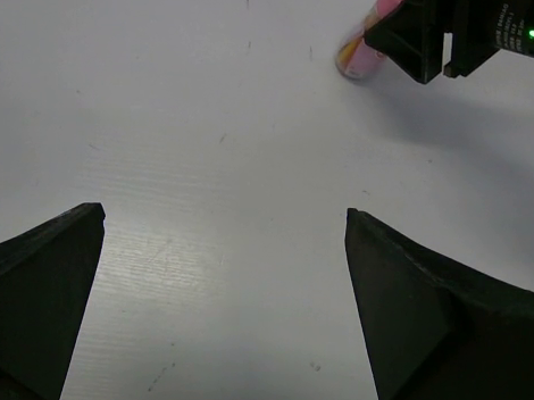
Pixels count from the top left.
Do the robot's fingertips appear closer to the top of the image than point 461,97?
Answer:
No.
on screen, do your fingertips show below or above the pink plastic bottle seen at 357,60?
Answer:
In the photo, the fingertips are below the pink plastic bottle seen at 357,60.
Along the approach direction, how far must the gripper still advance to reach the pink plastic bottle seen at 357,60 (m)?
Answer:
Still 0.267 m.
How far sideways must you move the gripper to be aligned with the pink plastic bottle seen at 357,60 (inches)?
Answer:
Looks like 4.6 in right.
